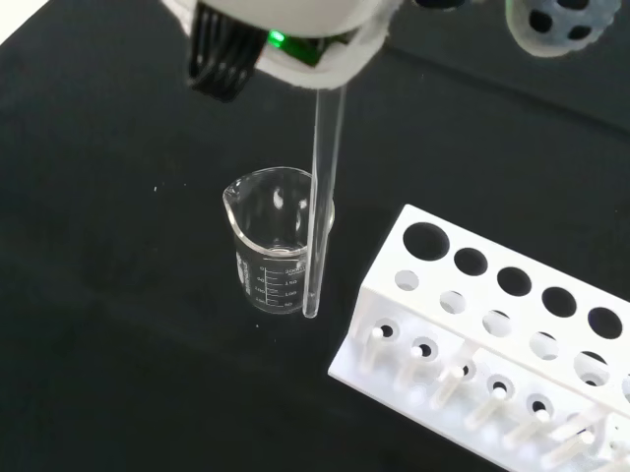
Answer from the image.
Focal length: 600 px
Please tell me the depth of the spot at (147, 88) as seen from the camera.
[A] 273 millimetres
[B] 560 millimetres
B
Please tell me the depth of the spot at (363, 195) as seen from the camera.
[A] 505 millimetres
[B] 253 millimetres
A
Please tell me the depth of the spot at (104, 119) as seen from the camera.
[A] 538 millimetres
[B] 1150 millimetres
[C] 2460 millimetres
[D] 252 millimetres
A
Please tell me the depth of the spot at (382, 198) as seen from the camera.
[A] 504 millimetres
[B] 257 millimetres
A
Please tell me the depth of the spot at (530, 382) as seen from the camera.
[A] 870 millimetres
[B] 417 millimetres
B
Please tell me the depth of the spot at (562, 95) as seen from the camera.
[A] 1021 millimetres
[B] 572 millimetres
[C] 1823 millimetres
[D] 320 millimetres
B
